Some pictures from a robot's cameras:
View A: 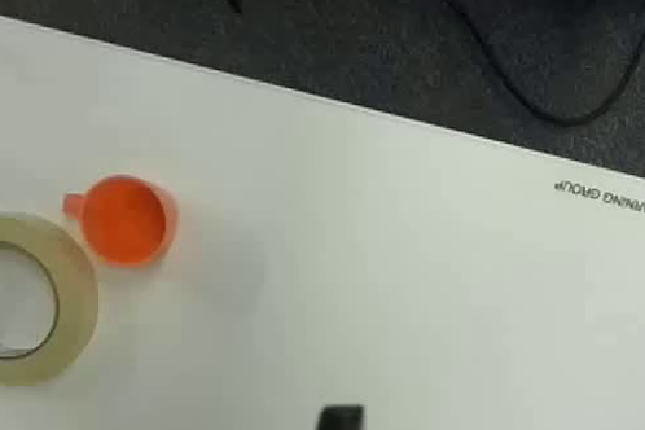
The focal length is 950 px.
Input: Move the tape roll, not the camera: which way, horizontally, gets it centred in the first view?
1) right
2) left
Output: 1
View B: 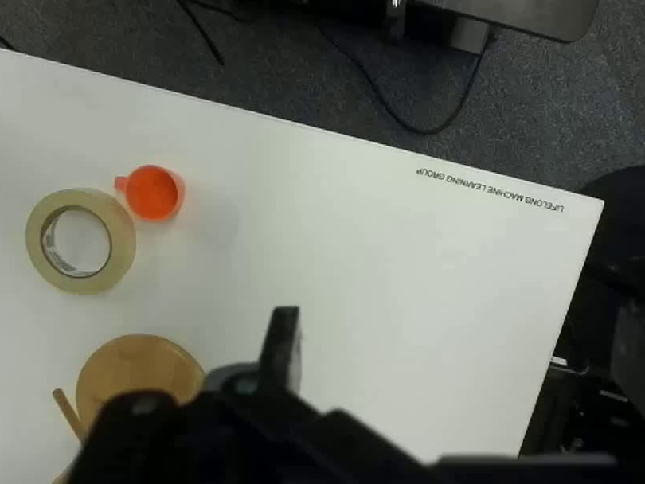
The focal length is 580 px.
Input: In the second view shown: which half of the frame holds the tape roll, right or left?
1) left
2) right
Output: 1
